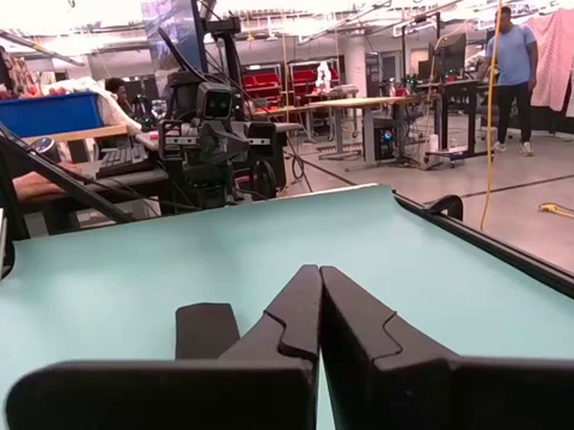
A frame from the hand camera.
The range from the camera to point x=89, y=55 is three thousand seven hundred eighty-four millimetres.
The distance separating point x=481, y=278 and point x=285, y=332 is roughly four hundred thirty-six millimetres.
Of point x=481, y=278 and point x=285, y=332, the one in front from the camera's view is point x=285, y=332.
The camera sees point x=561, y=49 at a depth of four thousand one hundred fifty-one millimetres.
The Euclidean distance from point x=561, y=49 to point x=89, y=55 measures four thousand nine hundred twelve millimetres.
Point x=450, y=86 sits four thousand sixteen millimetres from the camera.
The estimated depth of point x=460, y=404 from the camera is thirty-seven millimetres.
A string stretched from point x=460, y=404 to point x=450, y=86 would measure four thousand five hundred nineteen millimetres.
